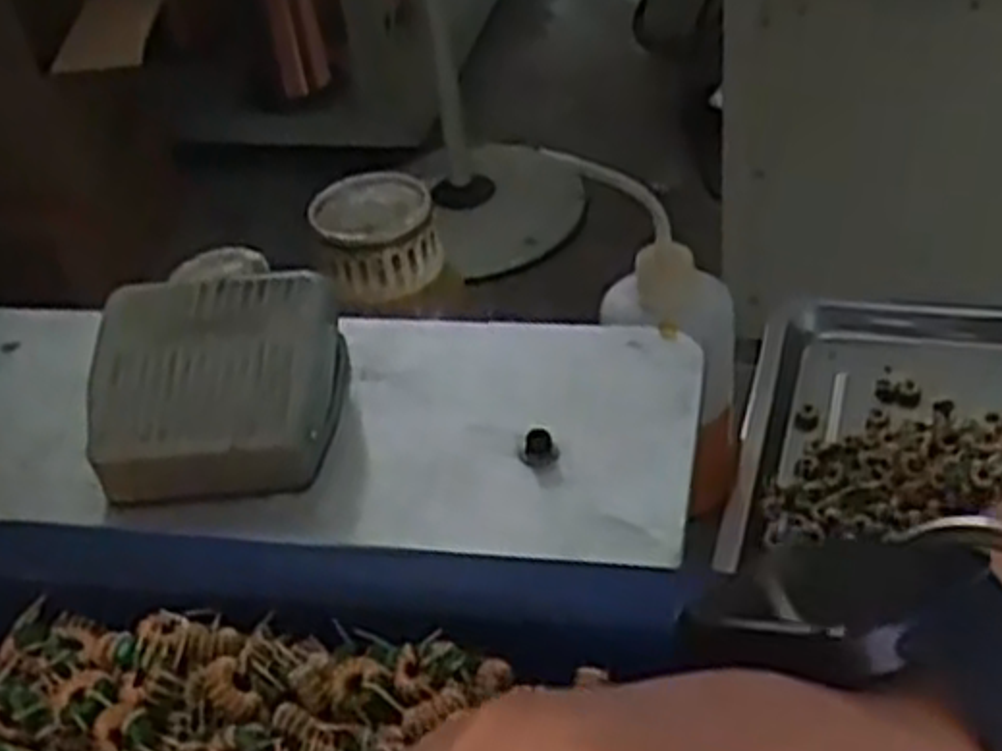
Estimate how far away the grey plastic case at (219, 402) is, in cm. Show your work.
Edge pixels: (87, 388), (347, 388)
Real span ≈ 8.7 cm
Span in pixels = 347 - 87 = 260 px
Focal length ≈ 1280 px
Distance = focal length · real span / span in pixels = 1280 · 8.7 / 260 = 42.8 cm
